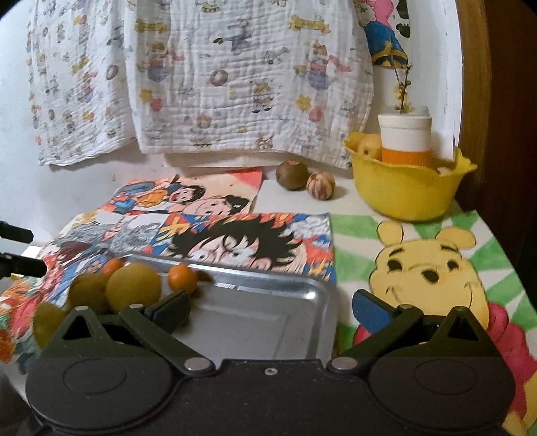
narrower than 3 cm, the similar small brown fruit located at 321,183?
no
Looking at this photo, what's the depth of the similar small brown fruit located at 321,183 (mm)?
406 mm
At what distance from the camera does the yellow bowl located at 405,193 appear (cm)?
29.8 cm
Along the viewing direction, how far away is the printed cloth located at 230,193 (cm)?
48.4 cm
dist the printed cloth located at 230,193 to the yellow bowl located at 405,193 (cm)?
32.0 cm
